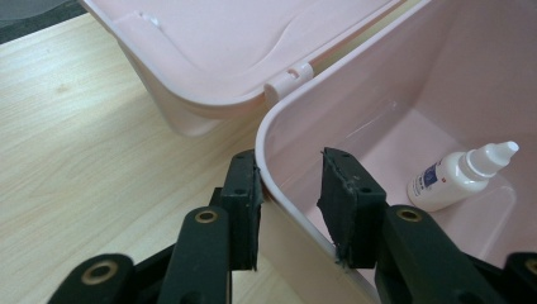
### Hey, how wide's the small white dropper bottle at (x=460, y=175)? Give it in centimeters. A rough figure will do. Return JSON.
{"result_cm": 3}

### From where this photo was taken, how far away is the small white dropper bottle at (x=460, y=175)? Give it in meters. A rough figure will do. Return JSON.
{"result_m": 0.18}

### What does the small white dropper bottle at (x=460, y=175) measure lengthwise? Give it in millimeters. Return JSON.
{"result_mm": 80}

